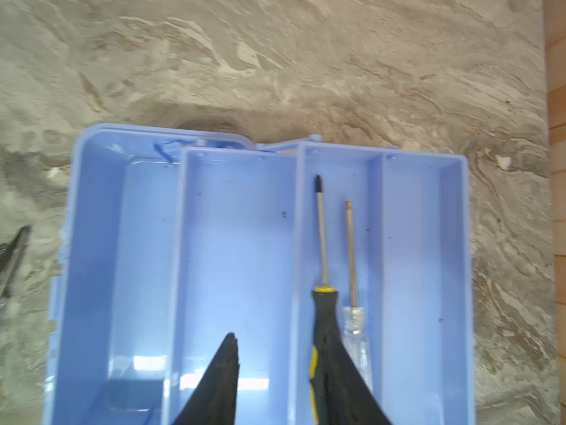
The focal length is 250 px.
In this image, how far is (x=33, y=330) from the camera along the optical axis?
0.248m

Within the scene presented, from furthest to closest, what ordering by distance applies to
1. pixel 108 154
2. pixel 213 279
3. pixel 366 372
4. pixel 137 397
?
1. pixel 137 397
2. pixel 108 154
3. pixel 213 279
4. pixel 366 372

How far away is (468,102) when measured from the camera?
33.3 centimetres

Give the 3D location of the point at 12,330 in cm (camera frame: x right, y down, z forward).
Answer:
(-28.2, 11.5, 24.6)

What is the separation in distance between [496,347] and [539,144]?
0.259m

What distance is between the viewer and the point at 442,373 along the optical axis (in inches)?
7.25

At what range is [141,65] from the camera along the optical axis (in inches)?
11.00

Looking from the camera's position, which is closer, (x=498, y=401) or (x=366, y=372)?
(x=366, y=372)

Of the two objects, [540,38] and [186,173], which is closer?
[186,173]

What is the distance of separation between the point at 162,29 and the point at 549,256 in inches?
22.11

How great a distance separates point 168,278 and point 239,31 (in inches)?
11.38

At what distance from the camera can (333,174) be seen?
0.184 meters

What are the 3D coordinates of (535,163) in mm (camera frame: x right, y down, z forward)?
(340, -63, 341)

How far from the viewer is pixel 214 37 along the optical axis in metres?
0.293

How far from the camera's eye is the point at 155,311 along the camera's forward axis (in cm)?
26.4

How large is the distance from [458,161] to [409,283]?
9.0cm

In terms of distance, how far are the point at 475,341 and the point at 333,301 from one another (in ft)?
0.881

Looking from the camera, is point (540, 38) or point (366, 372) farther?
point (540, 38)

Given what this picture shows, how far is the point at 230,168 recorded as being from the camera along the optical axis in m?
0.206

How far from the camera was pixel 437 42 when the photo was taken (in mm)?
333

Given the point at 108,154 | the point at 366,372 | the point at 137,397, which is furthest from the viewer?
the point at 137,397

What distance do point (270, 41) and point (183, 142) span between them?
0.609 feet

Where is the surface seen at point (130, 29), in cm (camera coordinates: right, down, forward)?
(-18.2, -20.5, 28.0)
